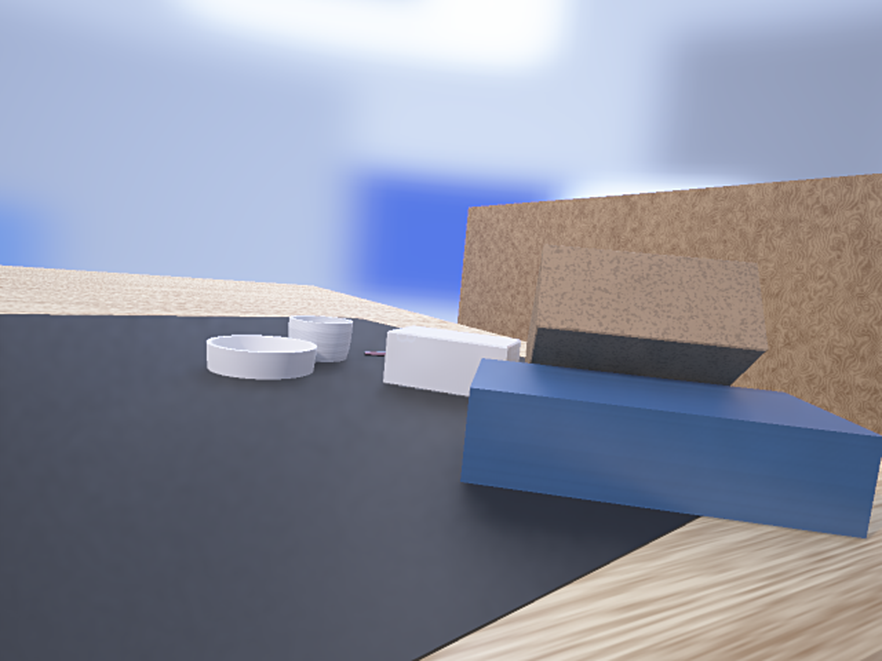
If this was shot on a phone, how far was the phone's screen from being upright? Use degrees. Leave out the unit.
7
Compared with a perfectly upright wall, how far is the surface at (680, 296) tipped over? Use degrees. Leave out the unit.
34
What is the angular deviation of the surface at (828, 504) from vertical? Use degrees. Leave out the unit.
0
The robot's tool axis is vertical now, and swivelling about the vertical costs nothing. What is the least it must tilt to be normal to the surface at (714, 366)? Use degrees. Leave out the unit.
34
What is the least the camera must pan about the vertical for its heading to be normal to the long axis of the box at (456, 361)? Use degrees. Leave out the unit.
18
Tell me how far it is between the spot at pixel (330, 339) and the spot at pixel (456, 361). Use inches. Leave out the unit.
3
